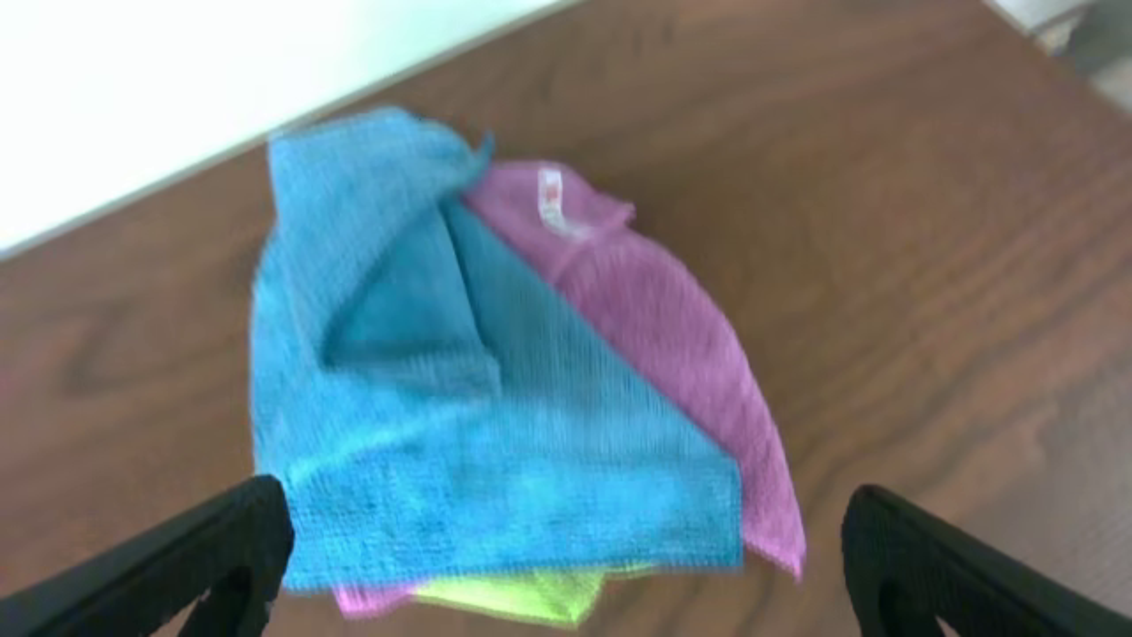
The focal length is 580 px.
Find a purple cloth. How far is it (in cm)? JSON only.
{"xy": [681, 337], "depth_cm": 22.9}
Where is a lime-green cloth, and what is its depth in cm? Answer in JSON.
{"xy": [513, 598], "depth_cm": 22.9}
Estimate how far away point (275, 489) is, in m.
0.09
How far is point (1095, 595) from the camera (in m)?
0.23
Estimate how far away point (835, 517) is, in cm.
24.2
